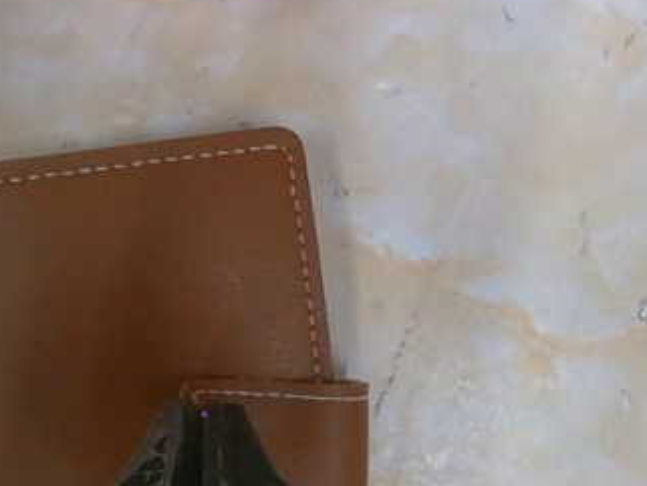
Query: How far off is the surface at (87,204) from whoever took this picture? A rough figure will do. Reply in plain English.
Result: From where the picture was taken, the surface at (87,204) is about 0.16 m away.
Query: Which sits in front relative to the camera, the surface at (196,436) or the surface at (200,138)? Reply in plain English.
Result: Comparing the surface at (196,436) and the surface at (200,138), the smaller distance from the camera belongs to the surface at (196,436).
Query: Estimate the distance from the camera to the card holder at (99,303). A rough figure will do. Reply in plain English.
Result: Along the camera's viewing axis, the card holder at (99,303) is 0.16 m out.
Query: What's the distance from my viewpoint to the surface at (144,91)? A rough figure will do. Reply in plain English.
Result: The distance between the lens and the surface at (144,91) is 0.17 m.
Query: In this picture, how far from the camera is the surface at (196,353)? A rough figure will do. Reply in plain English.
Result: The distance between the lens and the surface at (196,353) is 0.16 m.
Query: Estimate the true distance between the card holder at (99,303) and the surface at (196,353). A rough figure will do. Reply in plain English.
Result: The distance separating the card holder at (99,303) and the surface at (196,353) is roughly 0.02 m.
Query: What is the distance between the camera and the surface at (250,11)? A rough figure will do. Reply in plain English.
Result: Relative to the camera, the surface at (250,11) sits at a depth of 0.17 m.
